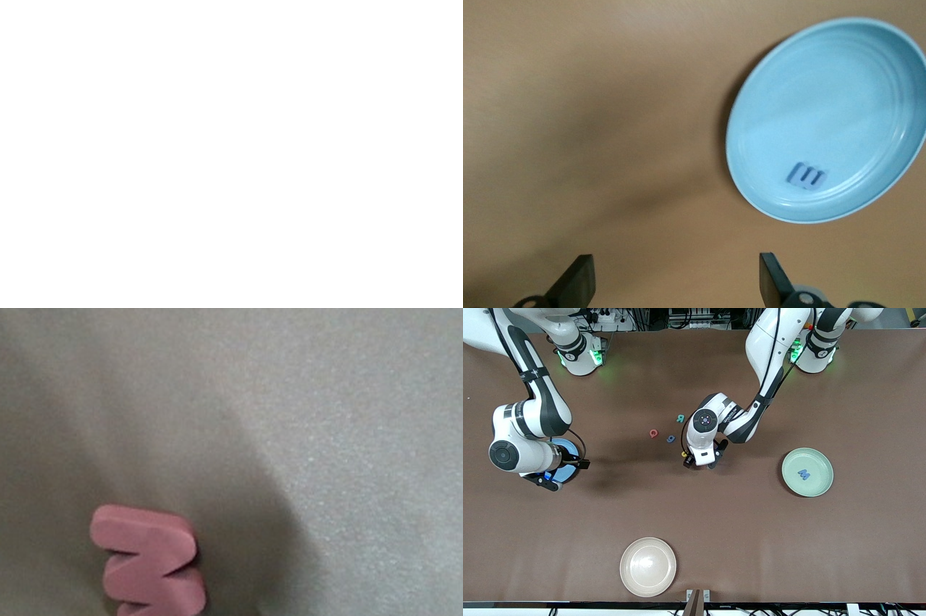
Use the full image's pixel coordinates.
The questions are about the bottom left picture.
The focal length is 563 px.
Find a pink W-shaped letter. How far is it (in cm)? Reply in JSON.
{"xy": [149, 575], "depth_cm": 13.2}
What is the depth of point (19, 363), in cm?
12.6
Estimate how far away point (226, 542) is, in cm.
13.7
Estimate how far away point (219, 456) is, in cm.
13.1
